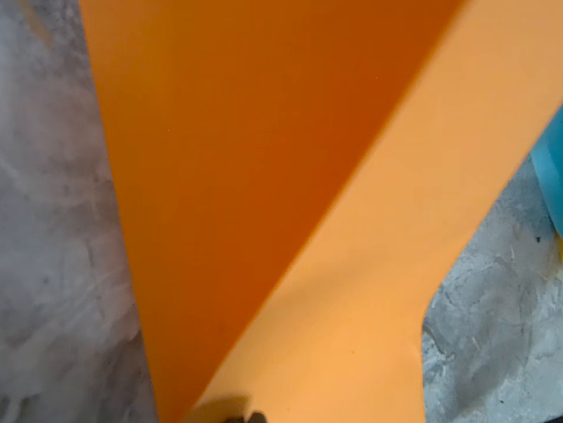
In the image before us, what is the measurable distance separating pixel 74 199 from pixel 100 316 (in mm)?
21

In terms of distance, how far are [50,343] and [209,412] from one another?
3.6cm

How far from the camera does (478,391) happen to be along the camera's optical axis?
208 mm

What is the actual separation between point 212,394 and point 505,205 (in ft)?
0.594

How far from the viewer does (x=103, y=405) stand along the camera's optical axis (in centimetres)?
7.2

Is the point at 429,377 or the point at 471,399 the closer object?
the point at 429,377

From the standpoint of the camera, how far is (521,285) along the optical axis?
0.237 m

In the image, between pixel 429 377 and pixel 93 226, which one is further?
pixel 429 377

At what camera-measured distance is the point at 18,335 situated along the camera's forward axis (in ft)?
0.200

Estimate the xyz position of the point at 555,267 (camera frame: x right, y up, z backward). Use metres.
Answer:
(0.180, -0.034, -0.279)

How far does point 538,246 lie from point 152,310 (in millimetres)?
250

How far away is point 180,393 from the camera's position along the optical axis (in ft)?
0.261

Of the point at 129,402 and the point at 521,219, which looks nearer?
the point at 129,402

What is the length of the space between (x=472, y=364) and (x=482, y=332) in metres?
0.016

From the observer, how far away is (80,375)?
6.9cm

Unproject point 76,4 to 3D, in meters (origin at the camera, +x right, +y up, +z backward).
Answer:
(-0.035, 0.032, -0.062)

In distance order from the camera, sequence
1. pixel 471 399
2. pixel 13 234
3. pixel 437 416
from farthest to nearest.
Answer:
1. pixel 471 399
2. pixel 437 416
3. pixel 13 234

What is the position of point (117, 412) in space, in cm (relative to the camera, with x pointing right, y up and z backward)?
(-3.2, -3.7, -7.4)

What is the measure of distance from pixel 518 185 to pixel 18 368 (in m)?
0.231

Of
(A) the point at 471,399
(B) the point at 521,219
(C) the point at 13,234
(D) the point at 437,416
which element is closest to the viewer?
(C) the point at 13,234

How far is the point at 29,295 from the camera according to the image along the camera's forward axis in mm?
62

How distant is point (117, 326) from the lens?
73 mm

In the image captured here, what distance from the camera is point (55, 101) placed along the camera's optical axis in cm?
6.2
